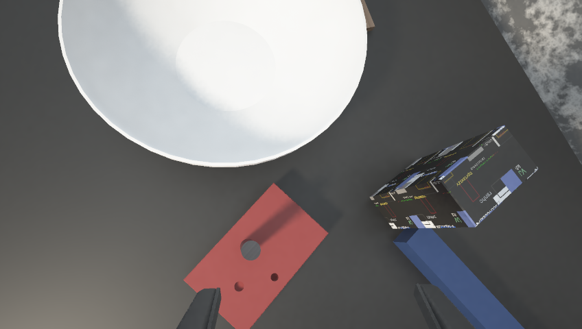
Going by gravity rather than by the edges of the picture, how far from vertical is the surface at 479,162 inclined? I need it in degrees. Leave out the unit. 90
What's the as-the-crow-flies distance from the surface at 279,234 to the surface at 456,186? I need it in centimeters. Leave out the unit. 13.1
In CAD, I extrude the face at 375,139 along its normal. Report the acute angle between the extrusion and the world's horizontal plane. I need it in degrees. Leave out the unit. 90
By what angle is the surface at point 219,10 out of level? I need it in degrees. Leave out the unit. 29
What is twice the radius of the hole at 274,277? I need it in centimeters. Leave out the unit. 0.6
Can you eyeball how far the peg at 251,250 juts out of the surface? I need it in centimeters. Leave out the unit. 5.4
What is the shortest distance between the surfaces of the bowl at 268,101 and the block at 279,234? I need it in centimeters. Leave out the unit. 2.6
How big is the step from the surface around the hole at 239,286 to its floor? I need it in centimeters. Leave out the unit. 0.4
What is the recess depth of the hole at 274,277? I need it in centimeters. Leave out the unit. 0.6
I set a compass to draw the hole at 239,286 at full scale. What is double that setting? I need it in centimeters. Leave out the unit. 0.7
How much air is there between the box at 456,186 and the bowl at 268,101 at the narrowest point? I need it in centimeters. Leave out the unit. 7.1
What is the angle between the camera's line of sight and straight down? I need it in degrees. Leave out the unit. 15
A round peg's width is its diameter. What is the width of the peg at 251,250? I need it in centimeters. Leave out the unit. 1.2
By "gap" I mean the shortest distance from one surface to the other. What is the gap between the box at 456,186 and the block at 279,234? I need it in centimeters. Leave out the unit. 5.7
